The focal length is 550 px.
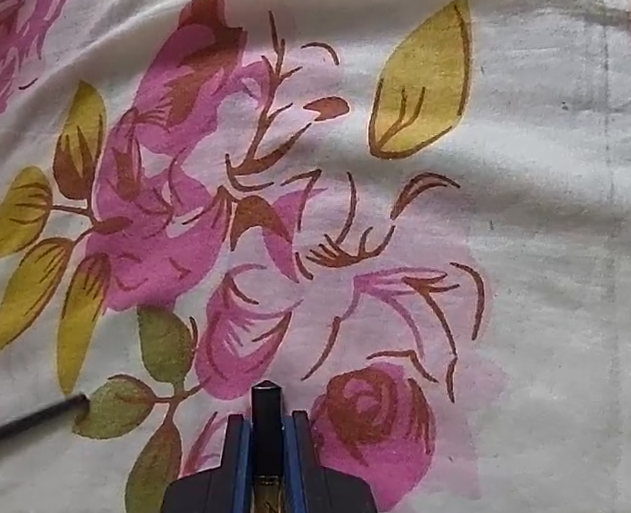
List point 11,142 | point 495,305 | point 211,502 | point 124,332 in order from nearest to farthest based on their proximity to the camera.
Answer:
1. point 211,502
2. point 495,305
3. point 124,332
4. point 11,142

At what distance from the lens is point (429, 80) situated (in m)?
0.14

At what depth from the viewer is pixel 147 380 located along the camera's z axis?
0.447 feet

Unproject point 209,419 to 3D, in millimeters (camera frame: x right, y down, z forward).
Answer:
(-26, 40, 130)

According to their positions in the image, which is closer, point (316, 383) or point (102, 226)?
point (316, 383)

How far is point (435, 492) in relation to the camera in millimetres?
114

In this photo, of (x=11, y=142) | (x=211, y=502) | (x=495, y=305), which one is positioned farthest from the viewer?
(x=11, y=142)

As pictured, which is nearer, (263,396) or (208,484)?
(208,484)

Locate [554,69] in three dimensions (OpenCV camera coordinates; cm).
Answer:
(6.2, -4.9, 12.7)

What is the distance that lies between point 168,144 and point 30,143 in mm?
56

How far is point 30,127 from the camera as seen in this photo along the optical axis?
166 millimetres

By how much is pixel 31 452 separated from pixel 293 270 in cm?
9.6

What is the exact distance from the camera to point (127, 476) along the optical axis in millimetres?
132

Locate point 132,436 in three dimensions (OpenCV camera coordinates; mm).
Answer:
(-48, 47, 134)

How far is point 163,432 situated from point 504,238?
9.7 centimetres

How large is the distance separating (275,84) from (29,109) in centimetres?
8.9

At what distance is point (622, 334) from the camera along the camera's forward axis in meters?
0.11

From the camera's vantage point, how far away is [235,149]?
0.474ft

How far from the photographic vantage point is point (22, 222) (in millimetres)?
159

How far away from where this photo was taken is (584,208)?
11.8cm

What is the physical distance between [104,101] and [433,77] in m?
0.10

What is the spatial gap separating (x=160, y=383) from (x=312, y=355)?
0.134 feet

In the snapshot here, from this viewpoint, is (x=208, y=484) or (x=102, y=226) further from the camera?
(x=102, y=226)
